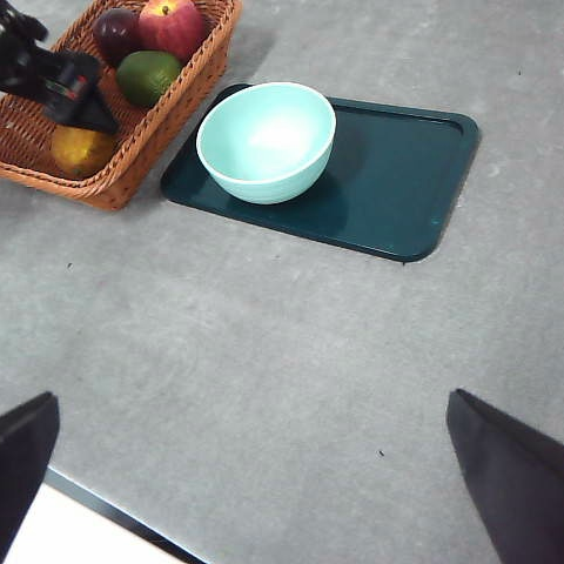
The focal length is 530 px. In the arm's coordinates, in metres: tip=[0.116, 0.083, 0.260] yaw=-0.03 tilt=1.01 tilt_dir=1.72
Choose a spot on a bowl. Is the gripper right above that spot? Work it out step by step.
Bowl: pixel (264, 140)
Where the gripper would land: (365, 563)
Error right in the picture ≈ -0.048 m
Error up in the picture ≈ 0.354 m
Picture right, in the arm's axes = (cos(yaw), sin(yaw)) = (cos(-0.03), sin(-0.03)) = (1.000, -0.030)
Picture up, in the arm's axes = (-sin(yaw), cos(yaw)) = (0.030, 1.000)
Move = error right × picture right + error up × picture up = -0.048 × (1.000, -0.030) + 0.354 × (0.030, 1.000) = (-0.037, 0.355) m
New position = tip + move = (0.116, 0.083) + (-0.037, 0.355) = (0.079, 0.438) m
Length of the move = √((-0.037)² + 0.355²) = 0.357 m
Lined up (within 0.02 m)? 0.357 ≥ 0.02, so no
